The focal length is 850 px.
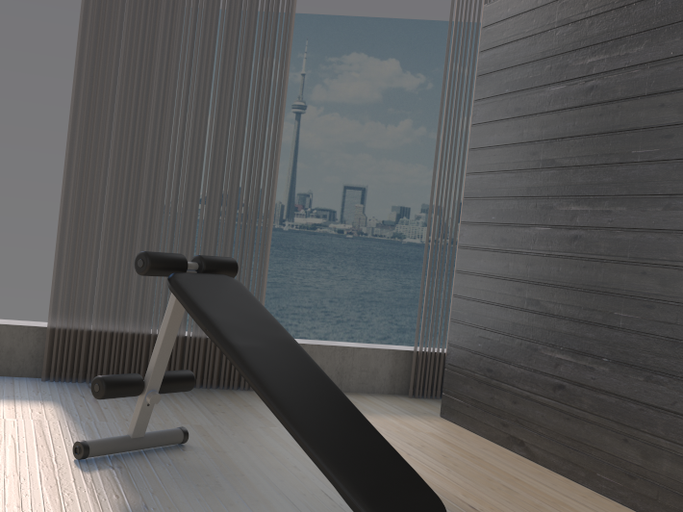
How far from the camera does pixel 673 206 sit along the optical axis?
3113 mm

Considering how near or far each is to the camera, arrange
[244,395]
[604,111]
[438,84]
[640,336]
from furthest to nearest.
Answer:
[438,84] > [244,395] > [604,111] > [640,336]

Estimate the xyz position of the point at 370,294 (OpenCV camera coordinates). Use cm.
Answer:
(114, 150, 3389)

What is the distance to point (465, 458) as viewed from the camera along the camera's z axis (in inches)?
143

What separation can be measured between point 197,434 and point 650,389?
5.72ft

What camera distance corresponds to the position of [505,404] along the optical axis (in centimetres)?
395

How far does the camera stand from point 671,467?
9.90 feet

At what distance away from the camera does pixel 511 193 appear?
4061 mm

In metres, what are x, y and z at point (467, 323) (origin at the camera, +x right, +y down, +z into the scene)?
(0.63, 0.34, 4.32)

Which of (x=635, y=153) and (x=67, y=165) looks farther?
(x=67, y=165)

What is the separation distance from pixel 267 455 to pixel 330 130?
3132 cm

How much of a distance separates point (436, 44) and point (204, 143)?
30378 millimetres

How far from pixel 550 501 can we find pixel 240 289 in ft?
4.44

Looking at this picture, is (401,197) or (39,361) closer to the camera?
(39,361)

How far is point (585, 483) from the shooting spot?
11.2 feet

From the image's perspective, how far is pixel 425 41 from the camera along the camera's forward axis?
110 feet

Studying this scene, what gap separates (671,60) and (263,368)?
1.88 m

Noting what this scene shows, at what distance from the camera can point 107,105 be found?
4.20 meters

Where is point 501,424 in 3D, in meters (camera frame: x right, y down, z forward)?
(0.73, 0.77, 3.97)

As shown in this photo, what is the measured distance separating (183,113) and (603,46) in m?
2.05

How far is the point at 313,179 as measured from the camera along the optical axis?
34.2m

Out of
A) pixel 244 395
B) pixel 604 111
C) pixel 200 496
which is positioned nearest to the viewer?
pixel 200 496
